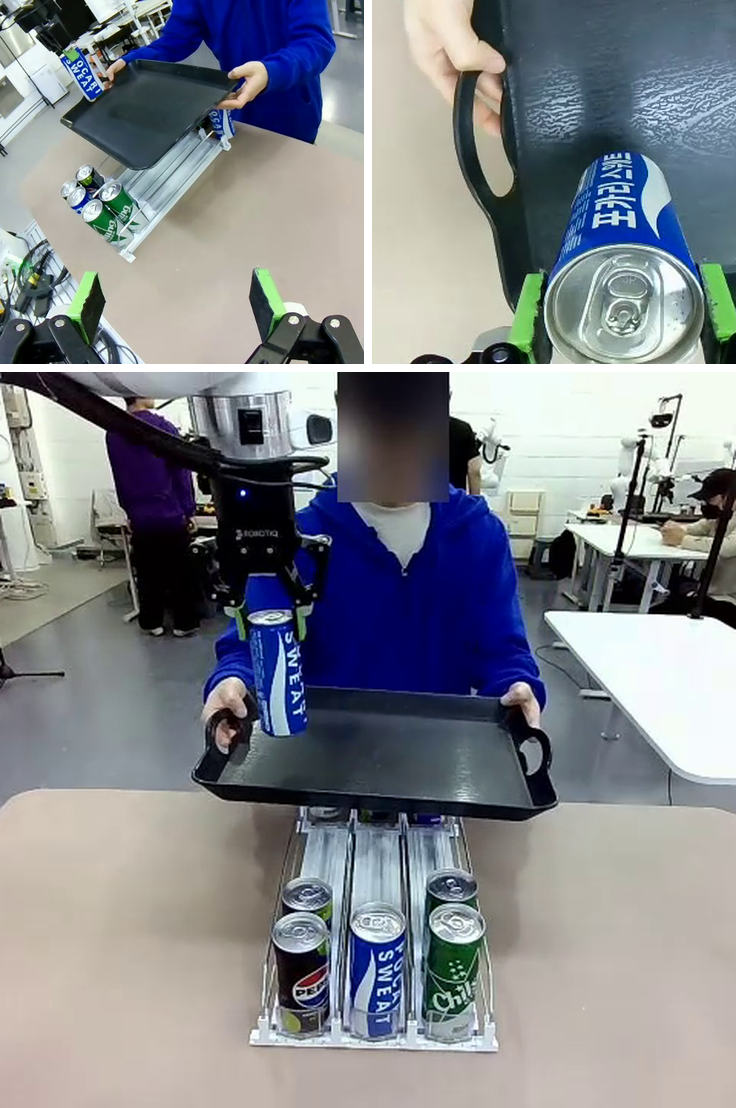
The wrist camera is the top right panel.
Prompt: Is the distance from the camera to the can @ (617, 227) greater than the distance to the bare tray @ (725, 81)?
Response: No.

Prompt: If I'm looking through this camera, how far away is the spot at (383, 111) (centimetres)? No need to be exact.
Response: Somewhere near 50 centimetres.

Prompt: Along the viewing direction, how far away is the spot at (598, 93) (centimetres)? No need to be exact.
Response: Around 29 centimetres.

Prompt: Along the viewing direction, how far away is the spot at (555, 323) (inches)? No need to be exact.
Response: 5 inches from the camera.

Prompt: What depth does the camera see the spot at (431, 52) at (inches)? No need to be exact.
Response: The spot at (431, 52) sits about 10 inches away.

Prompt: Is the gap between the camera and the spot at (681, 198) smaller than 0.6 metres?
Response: Yes.

